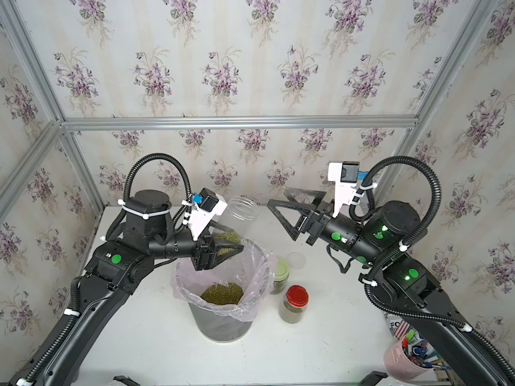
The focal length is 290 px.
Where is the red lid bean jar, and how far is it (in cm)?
(296, 298), 82.3 cm
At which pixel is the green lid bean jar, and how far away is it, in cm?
(282, 273), 89.5 cm
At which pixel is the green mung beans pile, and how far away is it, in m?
(227, 293), 0.925 m
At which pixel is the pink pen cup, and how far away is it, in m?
(395, 362), 0.760 m
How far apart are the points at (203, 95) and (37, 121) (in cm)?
51.2
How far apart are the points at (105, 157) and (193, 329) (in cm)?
71.1
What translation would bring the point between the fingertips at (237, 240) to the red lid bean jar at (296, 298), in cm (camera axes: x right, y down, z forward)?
17.3, 17.3, 22.2
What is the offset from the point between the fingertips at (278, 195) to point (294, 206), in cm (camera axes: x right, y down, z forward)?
1.7, 2.5, -6.5
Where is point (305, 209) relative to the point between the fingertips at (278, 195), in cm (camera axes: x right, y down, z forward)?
3.2, 3.2, -7.8
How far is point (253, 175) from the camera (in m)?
1.168
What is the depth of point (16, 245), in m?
0.784
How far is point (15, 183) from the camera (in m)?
0.734
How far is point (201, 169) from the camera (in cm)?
114.2
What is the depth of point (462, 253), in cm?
84.9
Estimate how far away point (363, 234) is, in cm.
48.1
